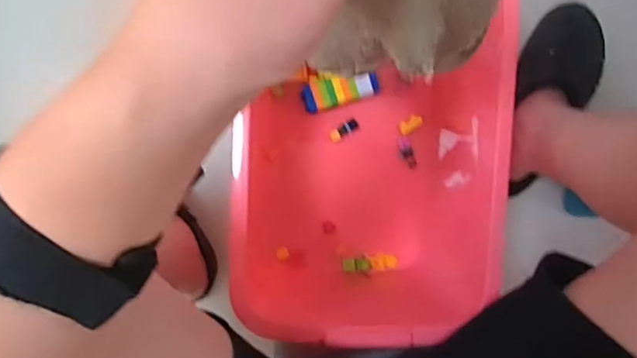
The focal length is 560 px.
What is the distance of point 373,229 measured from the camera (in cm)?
75.6

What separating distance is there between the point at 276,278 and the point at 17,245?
554 millimetres

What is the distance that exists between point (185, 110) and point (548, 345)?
36.8cm

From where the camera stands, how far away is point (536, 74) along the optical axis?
741 mm

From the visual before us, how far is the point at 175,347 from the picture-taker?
355mm

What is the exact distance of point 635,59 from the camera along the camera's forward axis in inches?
28.10

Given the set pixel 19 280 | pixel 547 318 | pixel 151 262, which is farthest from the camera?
pixel 547 318

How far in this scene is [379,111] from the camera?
0.74 meters

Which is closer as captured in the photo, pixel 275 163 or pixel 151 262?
pixel 151 262

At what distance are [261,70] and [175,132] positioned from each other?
0.111 feet

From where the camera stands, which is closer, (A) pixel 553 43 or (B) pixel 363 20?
(B) pixel 363 20

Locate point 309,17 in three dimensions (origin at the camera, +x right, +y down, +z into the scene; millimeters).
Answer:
(-3, -50, 176)

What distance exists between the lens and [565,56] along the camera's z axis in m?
0.70

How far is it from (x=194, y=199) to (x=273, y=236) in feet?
0.37

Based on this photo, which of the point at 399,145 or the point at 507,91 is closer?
the point at 507,91

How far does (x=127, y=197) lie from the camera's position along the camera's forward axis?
189mm

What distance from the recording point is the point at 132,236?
8.02 inches

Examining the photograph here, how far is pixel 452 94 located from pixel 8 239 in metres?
0.61

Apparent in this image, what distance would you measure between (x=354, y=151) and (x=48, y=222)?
58.2cm

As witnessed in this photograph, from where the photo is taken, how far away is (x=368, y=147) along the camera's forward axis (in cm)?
74.8

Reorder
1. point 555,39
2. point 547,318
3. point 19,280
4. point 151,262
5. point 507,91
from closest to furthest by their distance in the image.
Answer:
point 19,280
point 151,262
point 547,318
point 507,91
point 555,39

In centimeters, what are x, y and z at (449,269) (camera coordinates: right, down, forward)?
(16.9, 11.6, 70.5)

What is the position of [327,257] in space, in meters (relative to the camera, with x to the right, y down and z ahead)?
(0.012, 0.106, 0.745)
